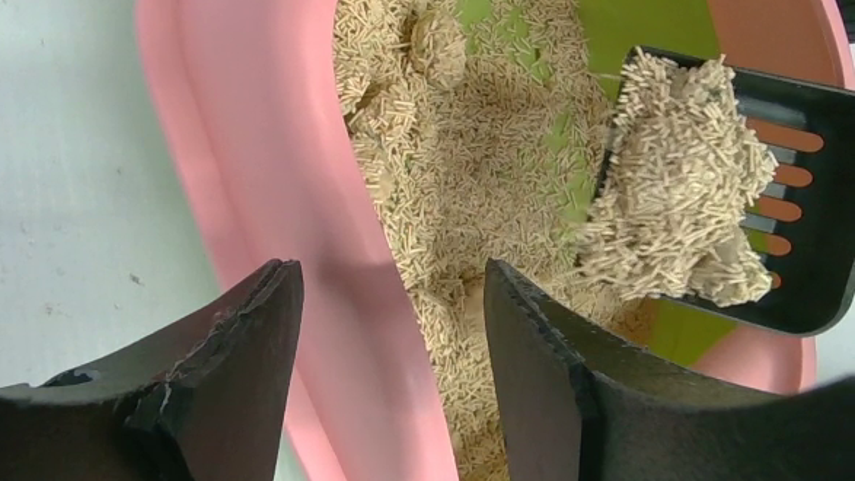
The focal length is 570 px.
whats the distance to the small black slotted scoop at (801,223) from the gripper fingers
Looks like 7.6 inches.
